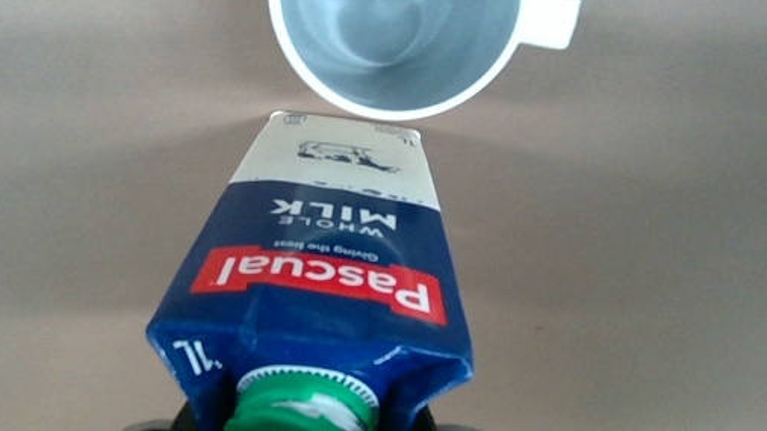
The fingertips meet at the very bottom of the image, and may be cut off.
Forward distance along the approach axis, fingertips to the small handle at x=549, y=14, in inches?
Something like 1.6 inches.

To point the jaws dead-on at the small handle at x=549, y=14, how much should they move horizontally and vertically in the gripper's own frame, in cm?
Go 7.7 centimetres to the right and 11.9 centimetres up.

